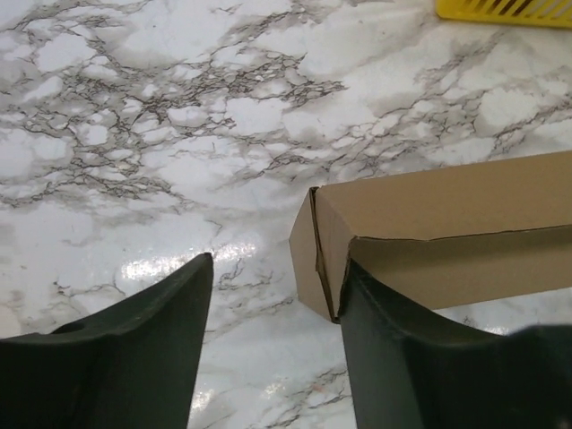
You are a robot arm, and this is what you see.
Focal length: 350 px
Operator: Tell me which of pixel (x=509, y=33) and pixel (x=212, y=404) is more distant from the lens.
(a) pixel (x=212, y=404)
(b) pixel (x=509, y=33)
Robot: (b) pixel (x=509, y=33)
Operator: What distance separates pixel (x=289, y=76) from pixel (x=212, y=404)?
(a) 6.0 in
(b) 8.8 in
(c) 4.1 in
(d) 12.8 in
Robot: (d) 12.8 in
Operator: distance from camera to pixel (x=240, y=135)?
(a) 38.8 in
(b) 23.2 in
(c) 13.9 in
(d) 64.8 in
Robot: (c) 13.9 in
Operator: how far apart pixel (x=509, y=33) and pixel (x=338, y=106)
(a) 8.5 in
(b) 17.5 in
(c) 4.2 in
(d) 35.8 in
Robot: (a) 8.5 in
